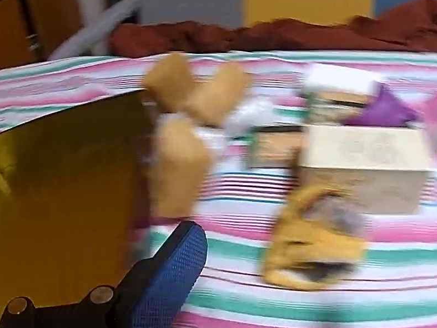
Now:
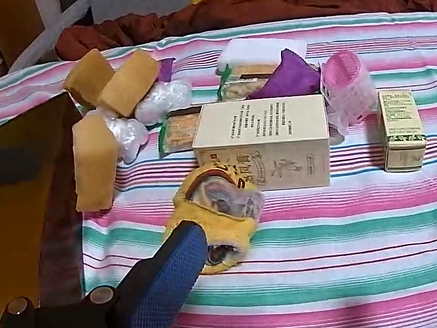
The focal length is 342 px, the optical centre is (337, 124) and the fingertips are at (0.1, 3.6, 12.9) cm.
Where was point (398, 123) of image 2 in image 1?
out of view
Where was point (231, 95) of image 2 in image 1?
[321, 119]
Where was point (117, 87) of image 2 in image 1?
[210, 95]
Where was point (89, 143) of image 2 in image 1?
[181, 148]
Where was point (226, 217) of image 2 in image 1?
[344, 237]
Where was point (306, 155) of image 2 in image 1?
[409, 184]
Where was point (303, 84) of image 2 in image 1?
[396, 118]
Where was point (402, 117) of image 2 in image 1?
out of view
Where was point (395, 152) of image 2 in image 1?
out of view
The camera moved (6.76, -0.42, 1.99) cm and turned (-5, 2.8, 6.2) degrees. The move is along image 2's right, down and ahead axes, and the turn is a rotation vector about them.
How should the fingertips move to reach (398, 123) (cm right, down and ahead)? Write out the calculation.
Same point in image 1: out of view, so can't triangulate
Estimated depth ≈ 27.1 cm
Right of the camera = (x - centre x) × depth / focal length = (398 - 337) × 27.1 / 342 = 4.8 cm
Down from the camera = (y - centre y) × depth / focal length = (123 - 124) × 27.1 / 342 = -0.1 cm
Offset = (right, down, depth) - fingertips = (4.8, -0.1, 27.1) - (0.1, 3.6, 12.9) = (4.7, -3.7, 14.2) cm
Would closing now pinch that exact spot? no
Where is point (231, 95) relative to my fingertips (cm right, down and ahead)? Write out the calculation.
Same point in image 1: (321, 119)
Lens distortion: small
With the camera's turn undone = (321, 119) rotated by (5, -2.8, -6.2) degrees = (302, 92)
Parallax in x = 302 - 231 = 71 px
Pixels from centre = 302 - 337 = -35 px
Depth = (focal length × move right - pixels from centre × move ahead) / parallax = (342 × 6.76 - (-35) × 1.99) / 71 = (2311.92 - (-69.65)) / 71 = 2381.57 / 71 = 33.5 cm
Right of the camera ≈ -10.8 cm
Down from the camera ≈ -2.9 cm
Offset = (right, down, depth) - fingertips = (-10.8, -2.9, 33.5) - (0.1, 3.6, 12.9) = (-10.9, -6.5, 20.6) cm
Would closing now pinch that exact spot? no
